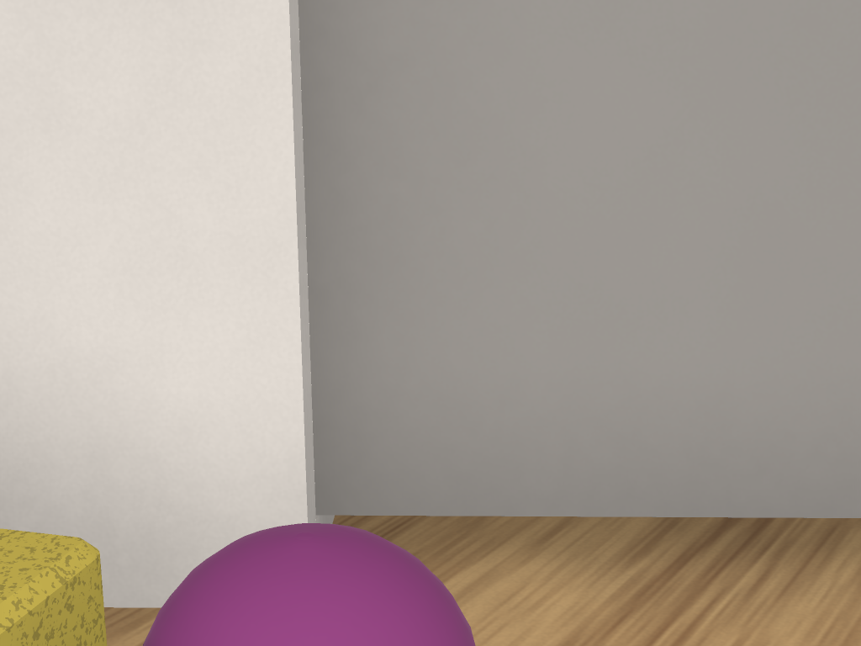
Point (268, 566) is at a depth of 13.8 centimeters.
Point (860, 327) has a depth from the camera of 21.5 centimeters.
The Euclidean distance from point (361, 163) to point (524, 365) measures 4.4 centimeters.
Point (91, 358) appears at a camera distance of 20.4 centimeters.
Point (361, 163) lies at roughly 21.1 centimeters from the camera.
As far as I can tell, point (524, 365) is 21.9 centimeters from the camera.
The segment joining point (91, 358) and point (268, 566) has a length of 7.8 centimeters.
The camera is separated from point (342, 135) by 21.0 centimeters.
